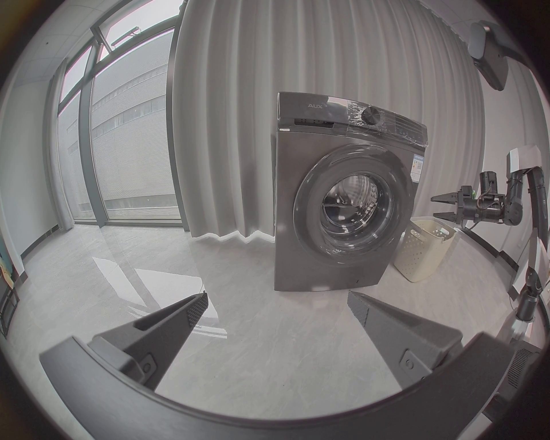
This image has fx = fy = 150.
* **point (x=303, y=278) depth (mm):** 657
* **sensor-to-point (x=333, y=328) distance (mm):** 526
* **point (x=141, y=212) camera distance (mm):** 1351
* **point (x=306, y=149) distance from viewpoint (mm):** 423
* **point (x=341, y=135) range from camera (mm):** 394
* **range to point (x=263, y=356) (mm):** 432
